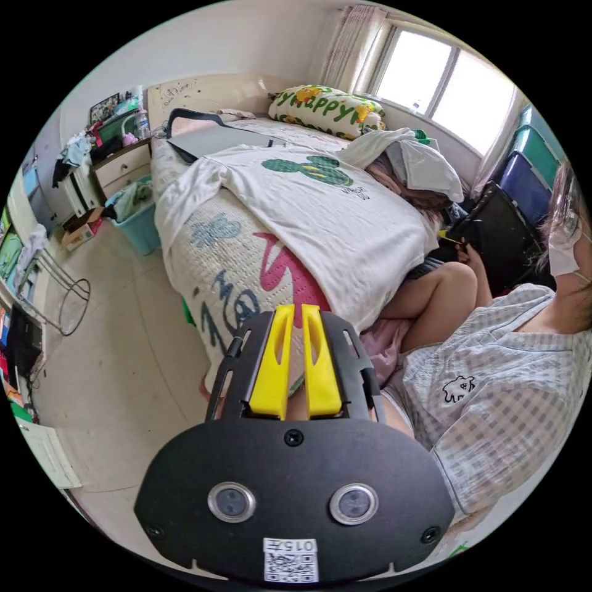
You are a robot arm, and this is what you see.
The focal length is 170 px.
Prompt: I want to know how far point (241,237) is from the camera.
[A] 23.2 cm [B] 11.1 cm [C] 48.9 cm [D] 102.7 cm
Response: A

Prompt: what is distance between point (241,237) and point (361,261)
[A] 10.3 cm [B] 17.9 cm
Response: B

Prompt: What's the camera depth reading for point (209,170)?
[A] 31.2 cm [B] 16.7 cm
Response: A

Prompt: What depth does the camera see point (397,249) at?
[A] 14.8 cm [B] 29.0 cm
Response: B

